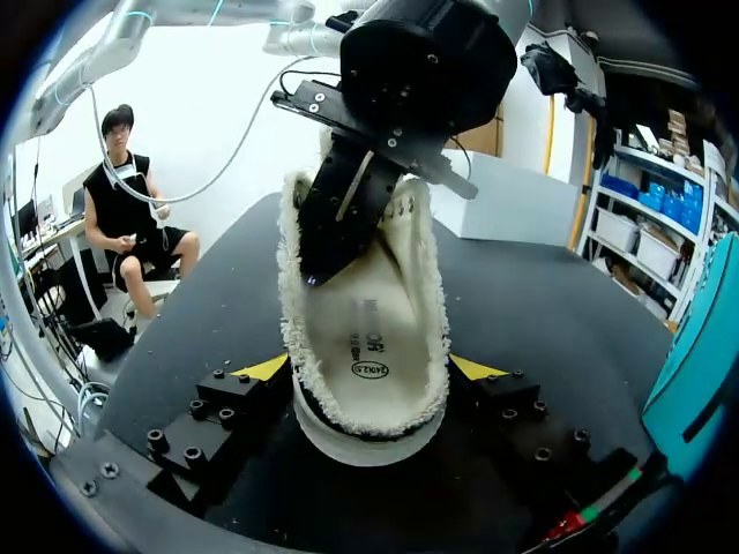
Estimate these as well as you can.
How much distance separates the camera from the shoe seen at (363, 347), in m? The shoe seen at (363, 347) sits about 0.120 m away.
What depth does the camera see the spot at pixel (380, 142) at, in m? 0.116 m from the camera.
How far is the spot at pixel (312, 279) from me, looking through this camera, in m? 0.144 m, roughly.
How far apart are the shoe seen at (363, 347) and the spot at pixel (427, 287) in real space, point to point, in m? roughly 0.044 m
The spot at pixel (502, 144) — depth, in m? It's 1.364 m away.
